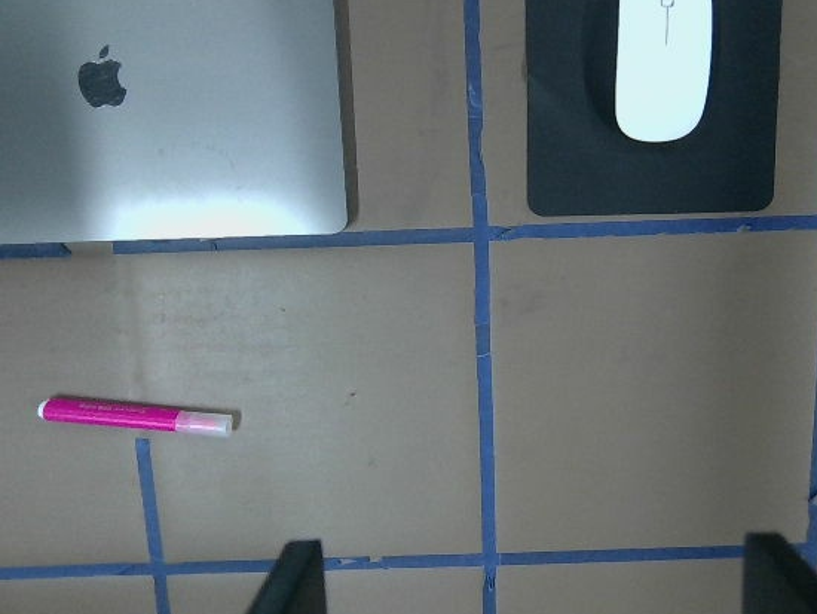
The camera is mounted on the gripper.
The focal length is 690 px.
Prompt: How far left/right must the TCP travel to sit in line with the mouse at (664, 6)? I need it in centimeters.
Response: 10.1 right

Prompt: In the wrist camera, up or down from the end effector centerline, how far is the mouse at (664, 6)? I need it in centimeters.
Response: 20.8 up

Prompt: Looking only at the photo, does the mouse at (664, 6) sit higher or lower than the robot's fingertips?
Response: Higher.

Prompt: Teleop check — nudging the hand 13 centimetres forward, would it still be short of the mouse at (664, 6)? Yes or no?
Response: Yes.

